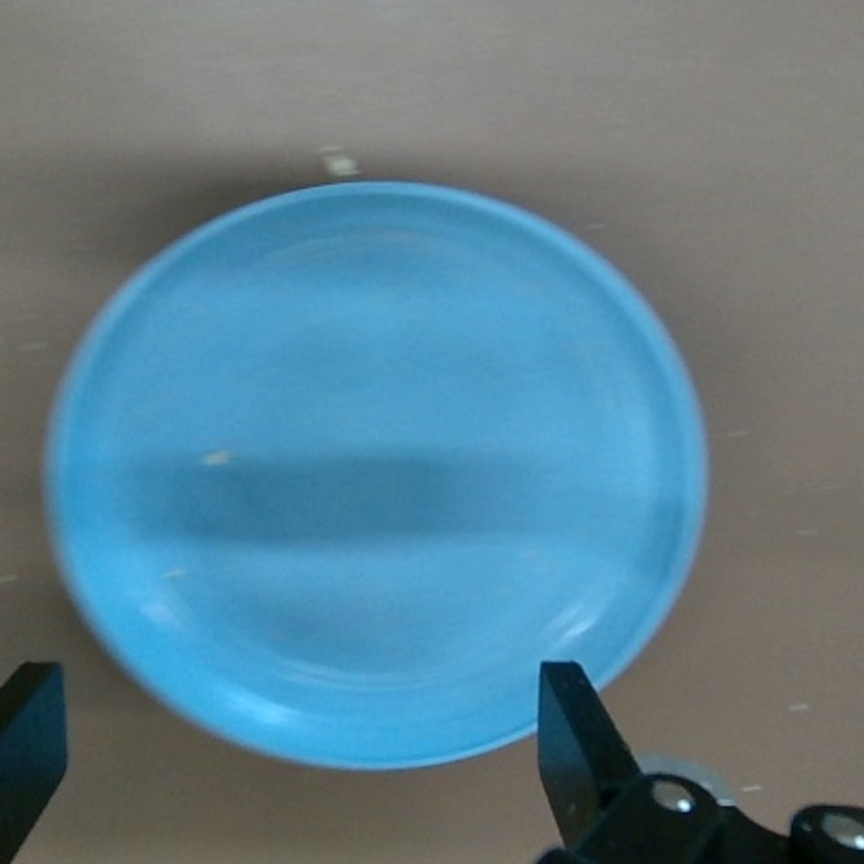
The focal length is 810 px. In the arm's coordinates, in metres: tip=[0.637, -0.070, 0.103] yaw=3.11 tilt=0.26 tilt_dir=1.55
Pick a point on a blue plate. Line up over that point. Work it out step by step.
Blue plate: at (379, 433)
Spot straight below the gripper: (323, 456)
Gap right in the image ≈ 0.019 m
Gap up in the image ≈ 0.009 m
Image right, in the arm's axes = (cos(yaw), sin(yaw)) = (cos(3.11), sin(3.11)) = (-1.000, 0.032)
Image up, in the arm's axes = (-sin(yaw), cos(yaw)) = (-0.032, -1.000)
Move = gap right × image right + gap up × image up = 0.019 × (-1.000, 0.032) + 0.009 × (-0.032, -1.000) = (-0.019, -0.008) m
Target = tip + move = (0.637, -0.070) + (-0.019, -0.008) = (0.618, -0.078) m
Length of the move = √((-0.019)² + (-0.008)²) = 0.021 m
Lined up to begin with (within 0.02 m)? 0.021 ≥ 0.02, so no
